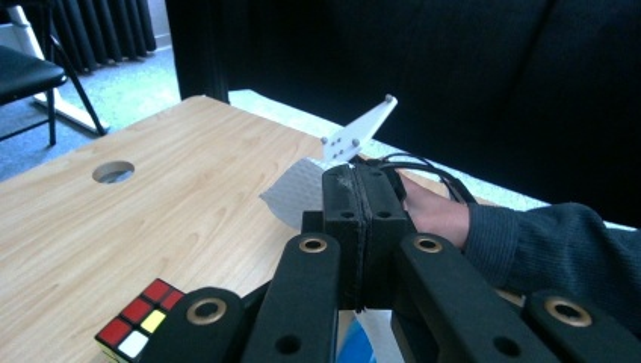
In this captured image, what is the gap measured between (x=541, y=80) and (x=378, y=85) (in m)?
0.539

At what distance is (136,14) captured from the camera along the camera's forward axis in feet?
6.717

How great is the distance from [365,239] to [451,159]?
4.284ft

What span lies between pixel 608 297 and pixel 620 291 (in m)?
0.011

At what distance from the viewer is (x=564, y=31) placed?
94.0 centimetres

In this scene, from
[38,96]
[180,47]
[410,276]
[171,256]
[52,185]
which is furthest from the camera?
[38,96]

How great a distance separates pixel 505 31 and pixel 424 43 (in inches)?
9.76

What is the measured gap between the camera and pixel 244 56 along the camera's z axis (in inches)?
59.91

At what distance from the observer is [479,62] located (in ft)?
3.544

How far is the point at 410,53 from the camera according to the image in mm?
1169

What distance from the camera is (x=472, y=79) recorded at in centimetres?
111.4

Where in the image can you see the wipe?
(297, 194)

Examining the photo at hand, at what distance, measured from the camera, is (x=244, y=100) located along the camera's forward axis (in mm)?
1825

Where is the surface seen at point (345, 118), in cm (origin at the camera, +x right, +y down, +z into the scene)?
(10.9, -27.6, 143.9)

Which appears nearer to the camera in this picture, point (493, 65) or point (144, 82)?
point (493, 65)

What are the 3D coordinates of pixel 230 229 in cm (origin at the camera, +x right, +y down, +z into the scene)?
(-10.5, 5.5, 38.3)

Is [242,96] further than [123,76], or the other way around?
[123,76]

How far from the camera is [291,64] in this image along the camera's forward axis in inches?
57.02

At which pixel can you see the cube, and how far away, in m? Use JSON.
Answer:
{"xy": [142, 325], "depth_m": 0.231}
